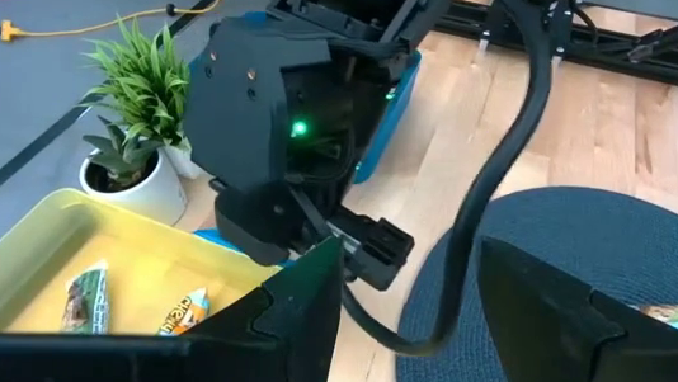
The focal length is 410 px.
Between pixel [476, 15] and pixel [174, 140], the one lying at greater depth is pixel [476, 15].
The scene depth at pixel [464, 362] is thirty-five centimetres.
Measured point to point, pixel [585, 201] and pixel [476, 15] are thirty-six centimetres apart.
The depth of the bar at [183, 314] is thirty-six centimetres.
In this image, the depth of pixel [202, 15] is roughly two hundred twenty-nine centimetres.
The bar at [183, 314] and pixel [174, 140] are sixteen centimetres apart.
